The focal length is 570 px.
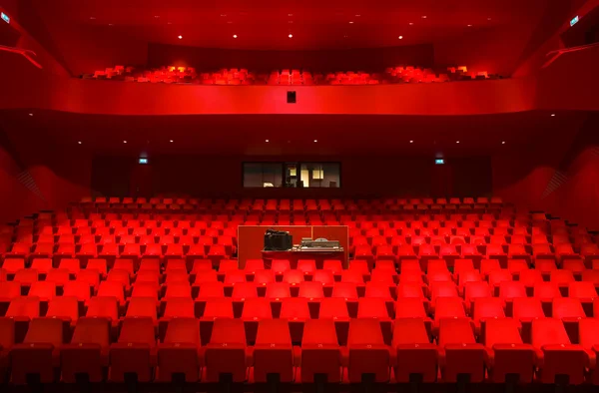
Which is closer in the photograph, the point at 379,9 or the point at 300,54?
the point at 379,9

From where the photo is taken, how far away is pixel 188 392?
12.5ft

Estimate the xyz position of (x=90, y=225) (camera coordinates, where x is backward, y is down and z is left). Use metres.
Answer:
(-8.73, 0.45, 3.22)

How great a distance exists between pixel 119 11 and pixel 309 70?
4.22 metres

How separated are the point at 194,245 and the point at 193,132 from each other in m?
3.49

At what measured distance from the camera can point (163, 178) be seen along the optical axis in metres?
13.0

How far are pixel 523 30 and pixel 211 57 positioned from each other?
6.41m

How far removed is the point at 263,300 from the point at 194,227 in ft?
13.5

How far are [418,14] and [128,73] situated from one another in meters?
5.46

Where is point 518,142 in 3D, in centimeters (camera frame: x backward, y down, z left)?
(-1120, -107, -432)

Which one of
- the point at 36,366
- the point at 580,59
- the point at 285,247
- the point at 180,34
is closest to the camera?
the point at 36,366

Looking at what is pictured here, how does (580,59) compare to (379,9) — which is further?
(379,9)

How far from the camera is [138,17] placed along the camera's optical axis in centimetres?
1038

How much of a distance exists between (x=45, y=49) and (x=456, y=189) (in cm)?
888

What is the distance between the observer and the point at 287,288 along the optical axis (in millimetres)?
5246

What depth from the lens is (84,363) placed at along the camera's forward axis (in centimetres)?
371

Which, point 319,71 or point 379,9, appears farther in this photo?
point 319,71

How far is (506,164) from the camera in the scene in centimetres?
1211

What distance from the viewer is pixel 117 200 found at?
10938 mm

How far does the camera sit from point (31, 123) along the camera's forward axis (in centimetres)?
952

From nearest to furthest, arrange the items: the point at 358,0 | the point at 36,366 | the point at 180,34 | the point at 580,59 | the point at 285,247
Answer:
1. the point at 36,366
2. the point at 285,247
3. the point at 580,59
4. the point at 358,0
5. the point at 180,34

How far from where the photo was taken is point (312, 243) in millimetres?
6562

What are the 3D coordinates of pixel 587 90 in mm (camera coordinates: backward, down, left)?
(-8000, -1499, -4059)
